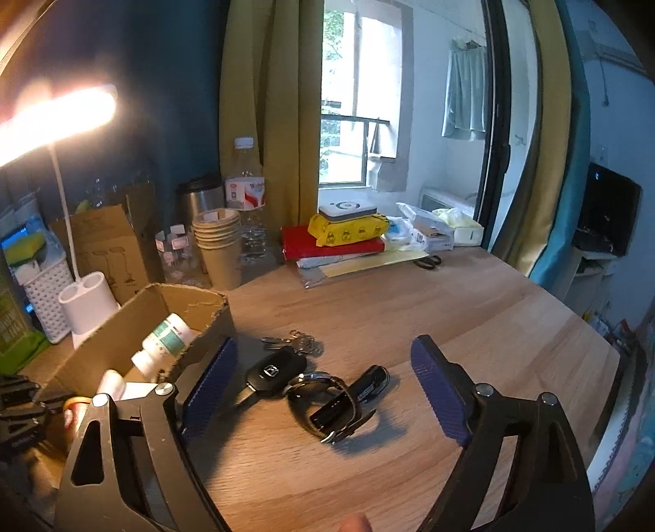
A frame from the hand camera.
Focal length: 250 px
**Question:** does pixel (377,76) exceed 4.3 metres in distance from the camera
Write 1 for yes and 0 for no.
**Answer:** 0

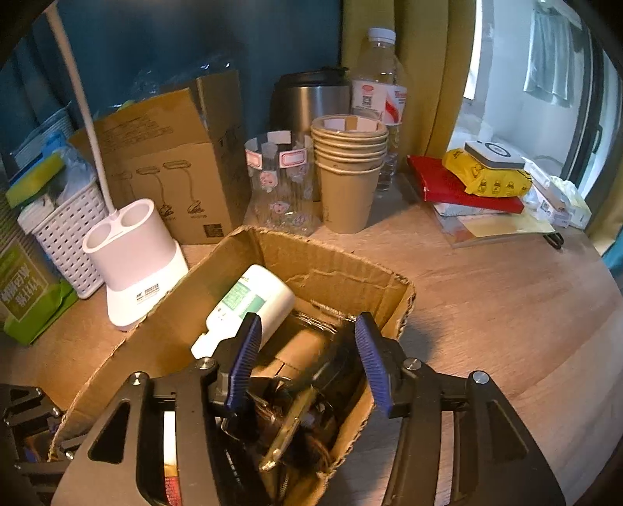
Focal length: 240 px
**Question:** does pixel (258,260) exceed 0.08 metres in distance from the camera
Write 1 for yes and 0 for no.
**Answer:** 1

